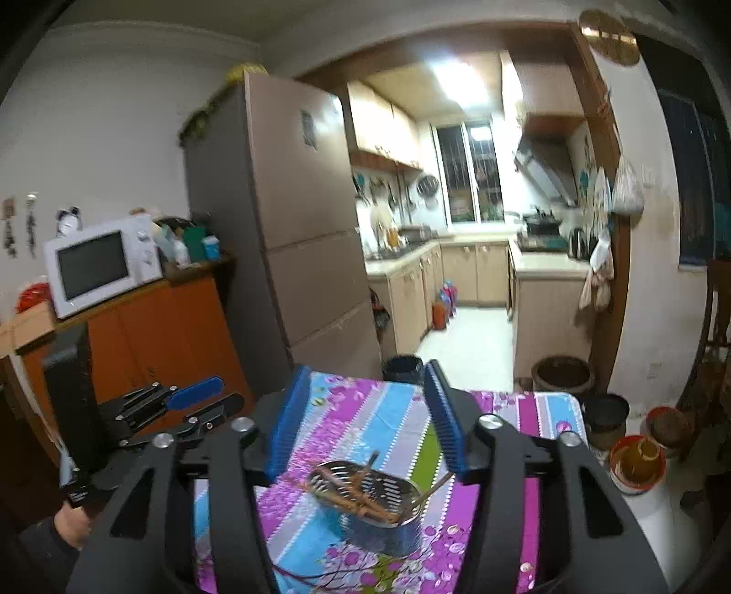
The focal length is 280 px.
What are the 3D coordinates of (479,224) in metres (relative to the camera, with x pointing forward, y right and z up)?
(3.232, 1.413, 0.980)

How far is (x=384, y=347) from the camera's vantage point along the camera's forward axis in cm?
196.1

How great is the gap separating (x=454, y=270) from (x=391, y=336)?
1.482 m

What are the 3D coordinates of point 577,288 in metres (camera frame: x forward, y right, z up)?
(1.234, 1.165, 0.078)

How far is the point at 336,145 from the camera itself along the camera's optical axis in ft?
3.703

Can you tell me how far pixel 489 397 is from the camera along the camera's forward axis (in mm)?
595

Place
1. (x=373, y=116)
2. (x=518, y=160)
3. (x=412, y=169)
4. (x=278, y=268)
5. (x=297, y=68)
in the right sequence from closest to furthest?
(x=278, y=268)
(x=297, y=68)
(x=373, y=116)
(x=518, y=160)
(x=412, y=169)

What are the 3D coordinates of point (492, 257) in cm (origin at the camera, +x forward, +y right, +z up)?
(275.0, 133.8, 47.5)

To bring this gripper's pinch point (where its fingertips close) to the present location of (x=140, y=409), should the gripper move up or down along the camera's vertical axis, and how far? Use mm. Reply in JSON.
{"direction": "down", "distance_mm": 52}

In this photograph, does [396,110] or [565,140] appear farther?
[396,110]

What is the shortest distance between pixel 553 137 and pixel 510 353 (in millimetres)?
1727

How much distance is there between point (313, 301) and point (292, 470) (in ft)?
2.246

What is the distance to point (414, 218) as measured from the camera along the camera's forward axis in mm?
3412

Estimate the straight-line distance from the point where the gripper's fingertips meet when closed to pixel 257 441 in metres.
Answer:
0.067

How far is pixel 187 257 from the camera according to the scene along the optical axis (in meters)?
0.818

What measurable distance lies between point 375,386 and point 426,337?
6.374 feet

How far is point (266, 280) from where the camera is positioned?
3.030 ft

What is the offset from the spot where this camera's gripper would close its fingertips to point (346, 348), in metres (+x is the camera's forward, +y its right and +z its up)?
(1.120, -0.095, -0.173)

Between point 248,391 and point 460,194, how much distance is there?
321.8 centimetres

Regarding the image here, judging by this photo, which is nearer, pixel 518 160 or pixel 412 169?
pixel 518 160

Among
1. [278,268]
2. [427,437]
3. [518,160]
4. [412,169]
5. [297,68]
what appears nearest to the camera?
[427,437]

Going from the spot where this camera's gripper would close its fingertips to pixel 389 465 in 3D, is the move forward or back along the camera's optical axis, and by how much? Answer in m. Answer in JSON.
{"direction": "forward", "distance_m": 0.337}

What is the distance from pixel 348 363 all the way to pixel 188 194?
1.153 meters

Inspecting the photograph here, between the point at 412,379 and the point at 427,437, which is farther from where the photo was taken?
the point at 412,379

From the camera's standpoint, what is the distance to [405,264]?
2051 mm

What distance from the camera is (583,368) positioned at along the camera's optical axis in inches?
47.25

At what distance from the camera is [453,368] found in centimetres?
202.9
